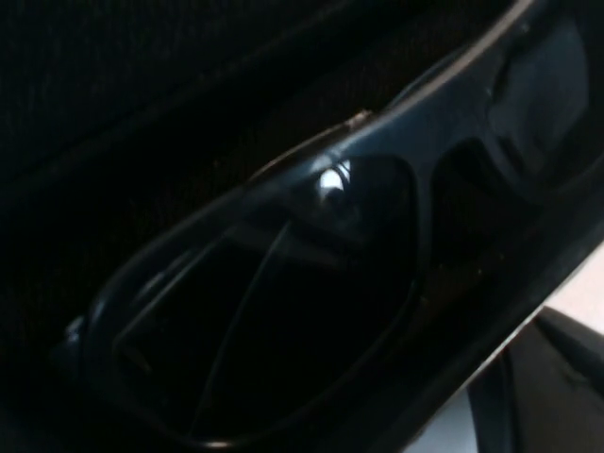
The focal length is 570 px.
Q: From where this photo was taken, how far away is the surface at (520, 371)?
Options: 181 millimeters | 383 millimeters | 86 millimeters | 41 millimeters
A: 86 millimeters
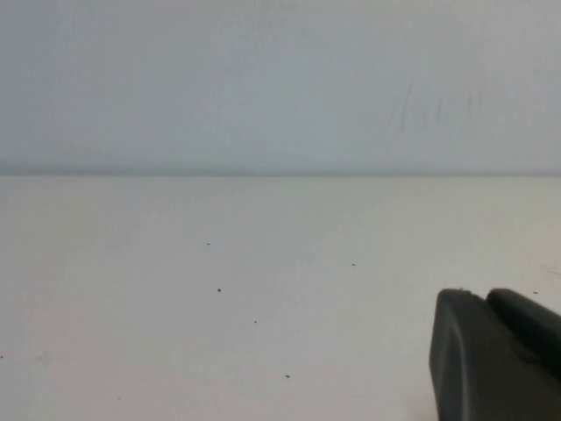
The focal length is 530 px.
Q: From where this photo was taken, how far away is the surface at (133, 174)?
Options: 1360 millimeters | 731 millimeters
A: 731 millimeters
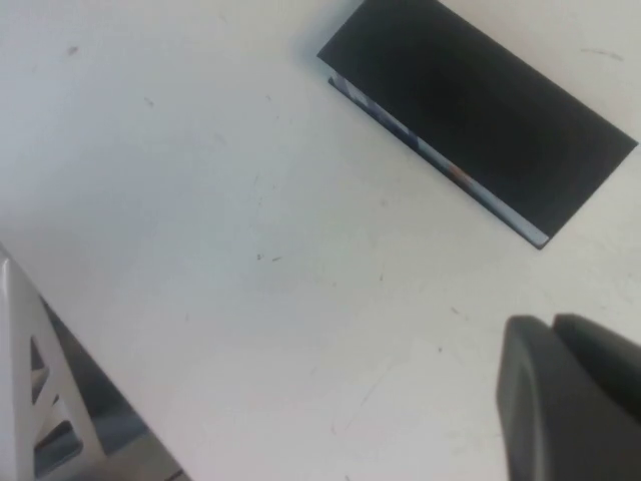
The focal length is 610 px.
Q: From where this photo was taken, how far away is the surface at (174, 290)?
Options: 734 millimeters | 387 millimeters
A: 387 millimeters
